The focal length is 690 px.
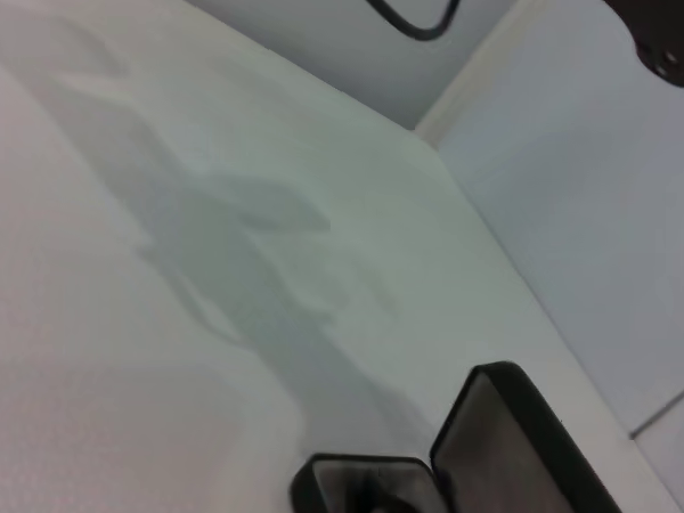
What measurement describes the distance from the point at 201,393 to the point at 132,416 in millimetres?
32

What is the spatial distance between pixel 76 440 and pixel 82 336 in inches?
1.67

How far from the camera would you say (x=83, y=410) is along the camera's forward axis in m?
0.227

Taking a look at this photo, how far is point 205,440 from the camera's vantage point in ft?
0.821

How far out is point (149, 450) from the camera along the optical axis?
0.763ft

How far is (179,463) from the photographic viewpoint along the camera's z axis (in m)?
0.236

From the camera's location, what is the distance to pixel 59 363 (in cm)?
23.4

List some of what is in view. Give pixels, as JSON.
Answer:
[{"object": "case", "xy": [496, 440]}]

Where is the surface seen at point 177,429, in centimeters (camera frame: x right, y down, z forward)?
(-5.8, 6.1, 24.6)

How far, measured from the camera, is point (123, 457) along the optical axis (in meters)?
0.225

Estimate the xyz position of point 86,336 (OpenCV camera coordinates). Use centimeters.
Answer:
(-9.1, 2.9, 24.9)

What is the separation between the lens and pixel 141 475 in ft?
0.736

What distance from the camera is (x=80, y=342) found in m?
0.246
